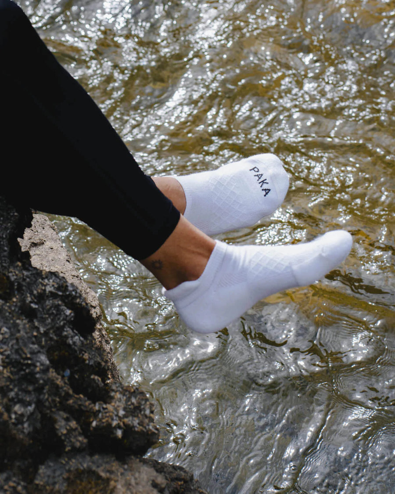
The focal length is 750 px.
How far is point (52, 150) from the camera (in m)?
0.81
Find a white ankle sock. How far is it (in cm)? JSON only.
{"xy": [253, 277], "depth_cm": 91.2}
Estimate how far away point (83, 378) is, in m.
0.79
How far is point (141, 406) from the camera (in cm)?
79.5
